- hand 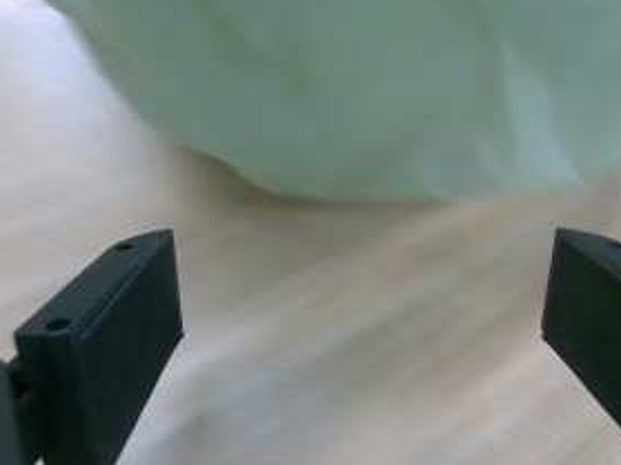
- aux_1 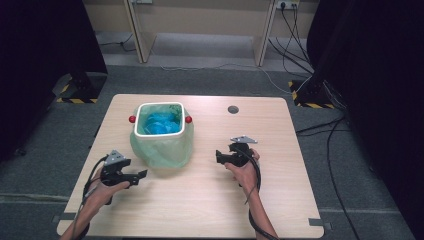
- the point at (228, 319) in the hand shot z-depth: 14 cm.
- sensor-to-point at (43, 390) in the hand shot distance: 6 cm.
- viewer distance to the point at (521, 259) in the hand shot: 15 cm.
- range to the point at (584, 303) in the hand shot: 8 cm.
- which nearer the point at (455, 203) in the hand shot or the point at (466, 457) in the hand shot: The point at (466, 457) in the hand shot.
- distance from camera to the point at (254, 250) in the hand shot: 15 cm.
